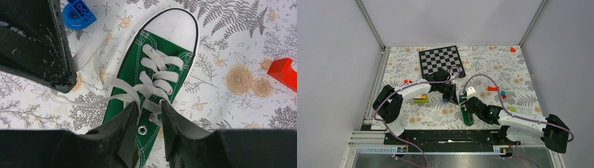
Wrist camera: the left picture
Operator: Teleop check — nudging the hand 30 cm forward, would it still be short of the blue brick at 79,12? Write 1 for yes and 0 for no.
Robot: 0
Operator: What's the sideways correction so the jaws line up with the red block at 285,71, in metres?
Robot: right 0.199 m
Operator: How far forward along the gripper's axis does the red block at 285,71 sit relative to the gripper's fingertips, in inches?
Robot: roughly 3.0 in
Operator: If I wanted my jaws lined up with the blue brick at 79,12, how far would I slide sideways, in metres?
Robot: left 0.095 m
